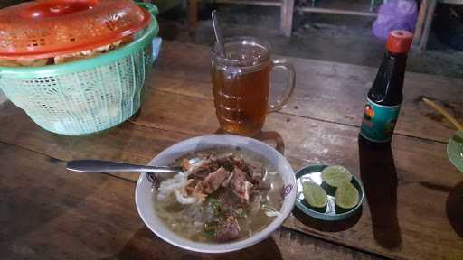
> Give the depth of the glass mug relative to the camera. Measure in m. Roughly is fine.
~0.59 m.
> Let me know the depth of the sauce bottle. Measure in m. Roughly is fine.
~0.56 m.
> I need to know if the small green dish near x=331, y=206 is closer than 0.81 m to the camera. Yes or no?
Yes.
